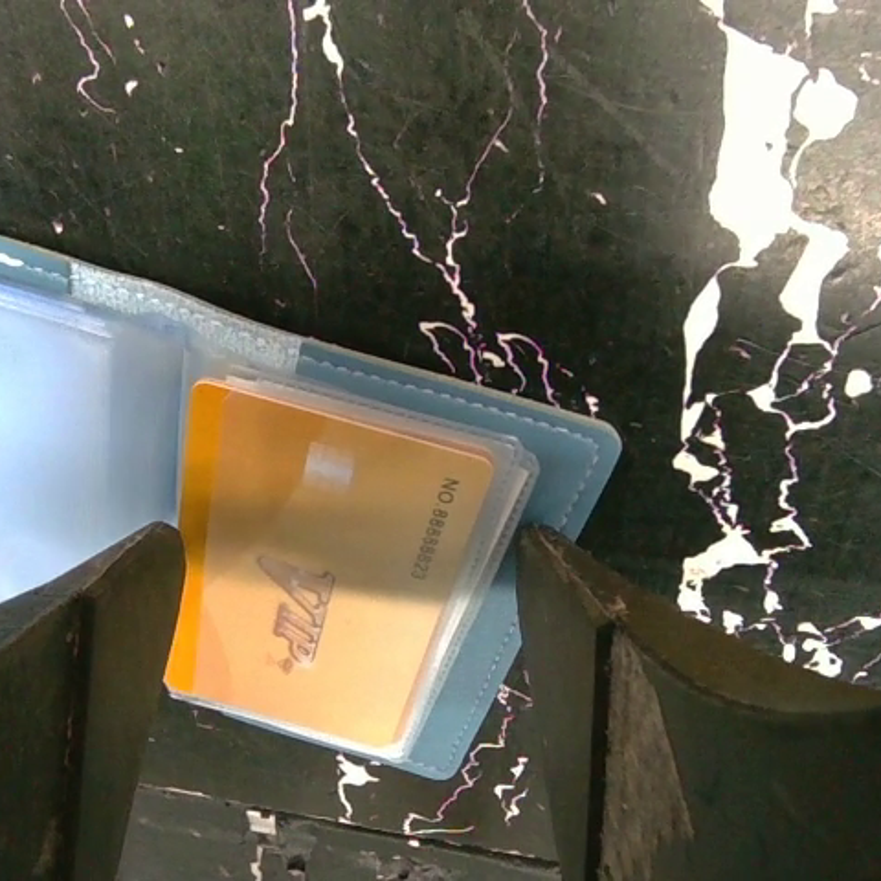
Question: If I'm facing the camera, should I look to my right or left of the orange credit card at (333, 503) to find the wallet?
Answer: Right.

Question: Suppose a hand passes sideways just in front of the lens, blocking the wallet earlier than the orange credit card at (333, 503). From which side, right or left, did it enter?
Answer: Left.

